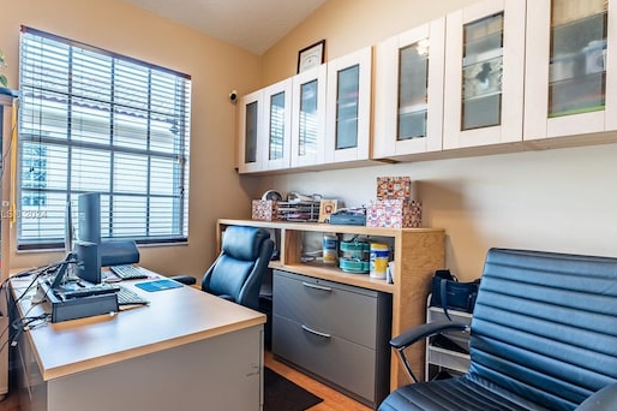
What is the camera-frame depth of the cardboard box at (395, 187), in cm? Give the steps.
Opposite edges: (376, 187), (411, 187)
Real size across the line of sight ≈ 23.9 cm
Size in pixels = 411 − 376 = 35 px
Focal length ≈ 350 px
Depth = focal length × real size / size in pixels = 350 × 23.9 / 35 = 239.0 cm
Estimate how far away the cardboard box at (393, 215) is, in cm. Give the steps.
Opposite edges: (366, 213), (421, 213)
Real size across the line of sight ≈ 36.1 cm
Size in pixels = 421 − 366 = 55 px
Depth = focal length × real size / size in pixels = 350 × 36.1 / 55 = 229.7 cm
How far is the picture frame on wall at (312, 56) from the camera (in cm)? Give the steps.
Opposite edges: (325, 39), (296, 72)
Real size across the line of sight ≈ 39.1 cm
Size in pixels = √((325 − 296)² + (72 − 39)²) = 44 px
Depth = focal length × real size / size in pixels = 350 × 39.1 / 44 = 311.0 cm
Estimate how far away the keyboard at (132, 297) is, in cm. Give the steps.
Opposite edges: (118, 303), (148, 302)
Real size across the line of sight ≈ 13.9 cm
Size in pixels = √((148 − 118)² + (303 − 302)²) = 30 px
Depth = focal length × real size / size in pixels = 350 × 13.9 / 30 = 162.2 cm
